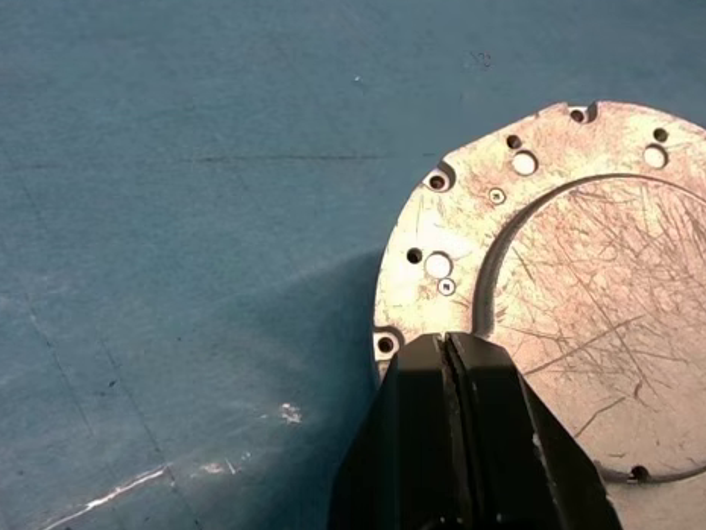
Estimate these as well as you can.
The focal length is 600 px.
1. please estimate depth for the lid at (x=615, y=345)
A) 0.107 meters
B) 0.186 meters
A) 0.107 meters
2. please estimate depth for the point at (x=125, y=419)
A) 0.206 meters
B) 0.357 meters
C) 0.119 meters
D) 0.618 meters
C) 0.119 meters
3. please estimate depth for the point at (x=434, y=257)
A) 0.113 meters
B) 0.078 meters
A) 0.113 meters
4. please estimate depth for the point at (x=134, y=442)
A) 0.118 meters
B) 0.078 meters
A) 0.118 meters
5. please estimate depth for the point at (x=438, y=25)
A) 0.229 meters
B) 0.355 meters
A) 0.229 meters
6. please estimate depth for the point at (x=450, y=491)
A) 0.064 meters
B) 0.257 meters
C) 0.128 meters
A) 0.064 meters
